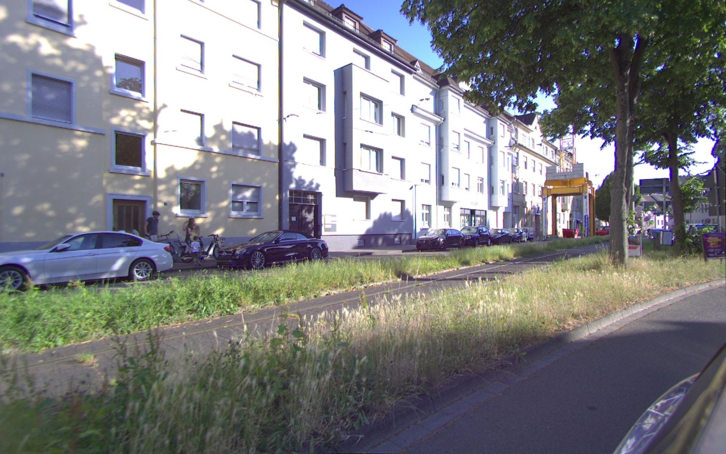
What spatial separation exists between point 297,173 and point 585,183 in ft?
129

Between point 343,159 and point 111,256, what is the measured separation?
15.3 meters

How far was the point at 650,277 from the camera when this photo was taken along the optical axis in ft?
28.9

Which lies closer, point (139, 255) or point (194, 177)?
point (139, 255)

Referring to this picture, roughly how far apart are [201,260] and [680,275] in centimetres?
1562

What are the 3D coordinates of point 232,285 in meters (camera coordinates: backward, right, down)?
(-7.17, -2.39, 1.16)

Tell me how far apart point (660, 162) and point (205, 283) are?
2079cm

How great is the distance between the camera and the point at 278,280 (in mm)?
7993

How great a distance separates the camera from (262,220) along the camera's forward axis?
19.2m

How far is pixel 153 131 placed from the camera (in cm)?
1534

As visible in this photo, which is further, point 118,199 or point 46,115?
point 118,199

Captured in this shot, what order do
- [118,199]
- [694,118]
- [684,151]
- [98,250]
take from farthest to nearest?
[684,151]
[694,118]
[118,199]
[98,250]

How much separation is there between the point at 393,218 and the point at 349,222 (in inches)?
198

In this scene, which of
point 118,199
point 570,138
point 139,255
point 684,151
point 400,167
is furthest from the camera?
point 570,138

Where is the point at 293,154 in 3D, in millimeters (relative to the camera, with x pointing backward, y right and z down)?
(-20462, -3516, -3565)

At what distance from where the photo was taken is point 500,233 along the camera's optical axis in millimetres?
32504

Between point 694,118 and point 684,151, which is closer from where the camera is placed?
point 694,118

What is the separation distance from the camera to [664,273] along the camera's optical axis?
30.5 ft

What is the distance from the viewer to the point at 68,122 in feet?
43.5

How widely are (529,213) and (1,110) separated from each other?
53715 mm

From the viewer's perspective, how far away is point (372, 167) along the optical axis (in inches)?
978

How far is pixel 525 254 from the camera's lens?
1948cm

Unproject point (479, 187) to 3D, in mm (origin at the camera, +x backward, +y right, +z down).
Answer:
(-40050, 12968, -3640)
